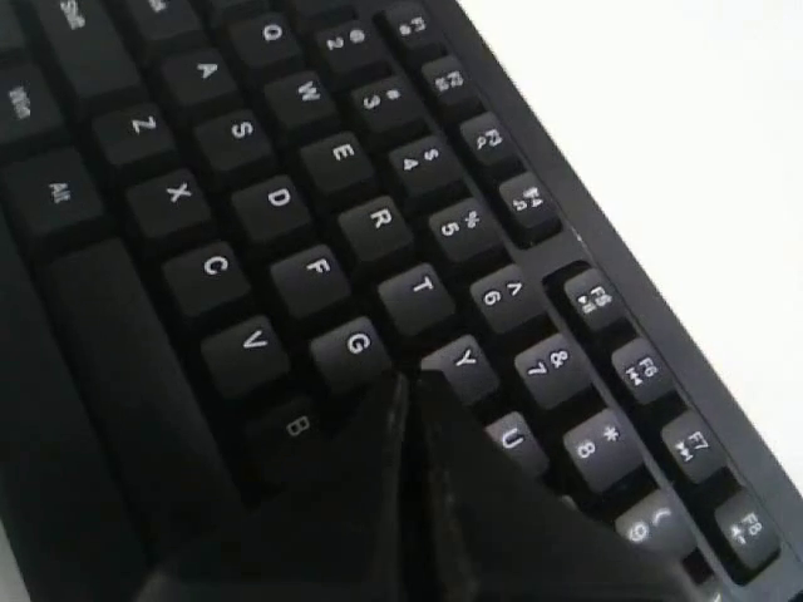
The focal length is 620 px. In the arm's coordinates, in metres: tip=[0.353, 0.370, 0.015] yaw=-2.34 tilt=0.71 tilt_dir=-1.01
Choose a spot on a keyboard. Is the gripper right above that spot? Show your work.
Keyboard: at (274, 203)
Spot straight below the gripper: (403, 450)
Offset right in the image ~ -0.030 m
Offset up in the image ~ 0.052 m
Image right, in the arm's axes = (cos(yaw), sin(yaw)) = (cos(-2.34), sin(-2.34)) = (-0.696, -0.718)
Image up, in the arm's axes = (-sin(yaw), cos(yaw)) = (0.718, -0.696)
Move = offset right * image right + offset up * image up = -0.030 * (-0.696, -0.718) + 0.052 * (0.718, -0.696) = (0.058, -0.015) m
New position = tip + move = (0.353, 0.370) + (0.058, -0.015) = (0.411, 0.355) m
Length of the move = sqrt(0.058**2 + (-0.015)**2) = 0.060 m
Lined up (within 0.02 m)? 0.060 >= 0.02, so no
